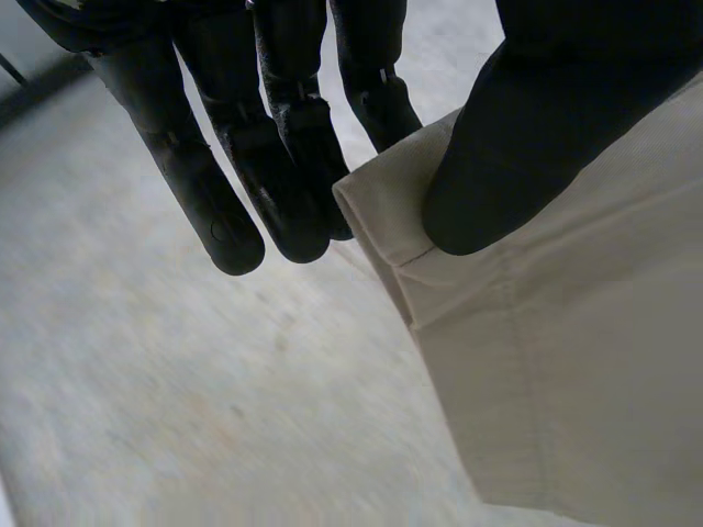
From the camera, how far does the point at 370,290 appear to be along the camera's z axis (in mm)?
610
